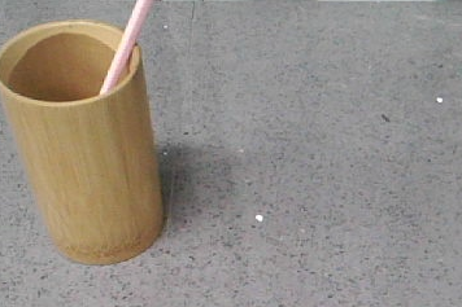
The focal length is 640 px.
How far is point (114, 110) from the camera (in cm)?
32.5
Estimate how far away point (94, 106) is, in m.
0.318
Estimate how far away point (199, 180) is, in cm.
46.6
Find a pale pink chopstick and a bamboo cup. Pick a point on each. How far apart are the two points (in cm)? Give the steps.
Pale pink chopstick: pixel (139, 7), depth ≈ 33.7 cm
Bamboo cup: pixel (85, 141), depth ≈ 33.1 cm
Difference in the image plane ≈ 7.7 cm
Depth difference = 33.7 − 33.1 = 0.6 cm
Straight-line distance = √(difference in the image plane² + depth difference²) = √(7.7² + 0.6²) = 7.7 cm
